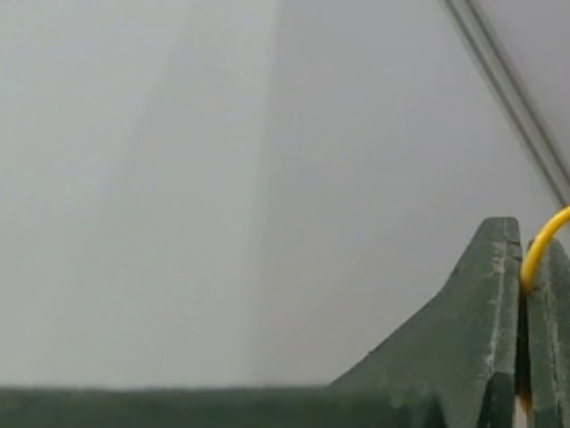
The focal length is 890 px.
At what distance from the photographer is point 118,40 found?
0.830 meters

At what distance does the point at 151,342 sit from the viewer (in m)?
0.809

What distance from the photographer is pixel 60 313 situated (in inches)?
30.46

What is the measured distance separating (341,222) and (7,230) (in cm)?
31.2

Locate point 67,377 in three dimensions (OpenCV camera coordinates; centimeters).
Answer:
(-16.0, 12.4, 77.0)

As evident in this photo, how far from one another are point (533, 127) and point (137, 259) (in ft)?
1.701

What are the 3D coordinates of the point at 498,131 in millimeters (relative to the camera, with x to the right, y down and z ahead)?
(258, -100, 1068)

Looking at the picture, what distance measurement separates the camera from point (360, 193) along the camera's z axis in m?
0.947

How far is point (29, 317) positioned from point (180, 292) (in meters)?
0.122

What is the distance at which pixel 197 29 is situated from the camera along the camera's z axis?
2.856 feet

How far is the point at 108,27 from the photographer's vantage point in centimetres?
82.5

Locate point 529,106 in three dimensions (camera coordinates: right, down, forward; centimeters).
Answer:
(30.1, -13.2, 107.6)

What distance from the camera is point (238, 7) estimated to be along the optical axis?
0.897 meters

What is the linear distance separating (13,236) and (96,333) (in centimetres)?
9.9

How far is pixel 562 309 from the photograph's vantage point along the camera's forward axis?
10.1 centimetres

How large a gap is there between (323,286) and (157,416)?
0.872 meters

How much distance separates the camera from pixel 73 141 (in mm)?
797

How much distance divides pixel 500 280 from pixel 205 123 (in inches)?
29.98
